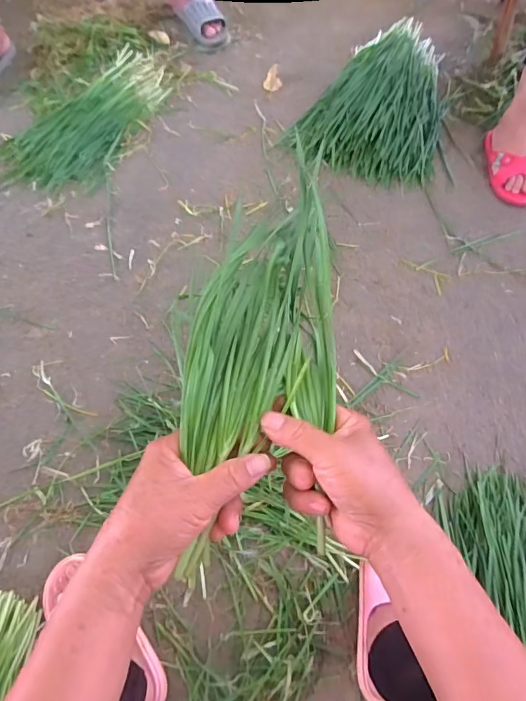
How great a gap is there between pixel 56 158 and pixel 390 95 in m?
0.810

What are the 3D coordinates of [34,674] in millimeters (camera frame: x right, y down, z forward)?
(-121, 172, 233)

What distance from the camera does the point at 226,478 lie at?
0.929 feet

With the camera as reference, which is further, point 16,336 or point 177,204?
point 177,204

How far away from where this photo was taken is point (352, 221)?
1004 millimetres

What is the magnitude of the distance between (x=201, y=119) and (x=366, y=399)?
84.7 cm

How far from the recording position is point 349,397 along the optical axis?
2.636ft

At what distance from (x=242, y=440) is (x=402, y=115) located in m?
1.039

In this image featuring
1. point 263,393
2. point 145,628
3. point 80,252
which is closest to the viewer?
point 263,393

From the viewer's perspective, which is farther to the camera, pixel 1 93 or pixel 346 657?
pixel 1 93

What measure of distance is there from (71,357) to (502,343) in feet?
2.762

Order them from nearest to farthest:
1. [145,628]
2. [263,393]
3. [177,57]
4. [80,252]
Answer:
[263,393] → [145,628] → [80,252] → [177,57]

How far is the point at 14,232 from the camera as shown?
3.131ft

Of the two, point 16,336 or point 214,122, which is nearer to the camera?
point 16,336

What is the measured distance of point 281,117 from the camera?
1145 millimetres

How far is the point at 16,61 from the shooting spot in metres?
1.217

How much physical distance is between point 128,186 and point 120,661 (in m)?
0.980

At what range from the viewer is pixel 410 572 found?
0.262m

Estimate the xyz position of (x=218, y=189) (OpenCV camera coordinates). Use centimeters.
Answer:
(-10.3, -37.7, 102.7)

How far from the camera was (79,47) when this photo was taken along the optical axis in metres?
1.225

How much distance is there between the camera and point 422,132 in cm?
107.7

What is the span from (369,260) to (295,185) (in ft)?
0.854

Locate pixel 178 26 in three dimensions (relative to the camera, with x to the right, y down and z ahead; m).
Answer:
(-0.257, -0.986, 1.330)
